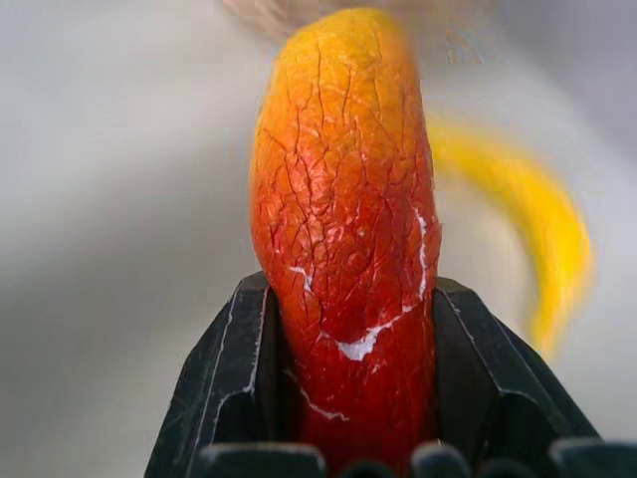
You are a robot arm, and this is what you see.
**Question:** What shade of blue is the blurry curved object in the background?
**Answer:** It's yellow, not blue

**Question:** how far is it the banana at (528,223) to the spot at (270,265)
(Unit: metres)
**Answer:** 0.173

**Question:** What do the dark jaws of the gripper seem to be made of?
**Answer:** Plastic or rubber

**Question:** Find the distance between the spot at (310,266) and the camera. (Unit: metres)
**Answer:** 0.065

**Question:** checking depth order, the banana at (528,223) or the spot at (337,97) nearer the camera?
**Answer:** spot at (337,97)

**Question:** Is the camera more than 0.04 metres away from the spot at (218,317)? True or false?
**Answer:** true

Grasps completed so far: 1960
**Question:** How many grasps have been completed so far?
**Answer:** 1960 grasps

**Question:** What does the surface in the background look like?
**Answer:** Plain and pale grey

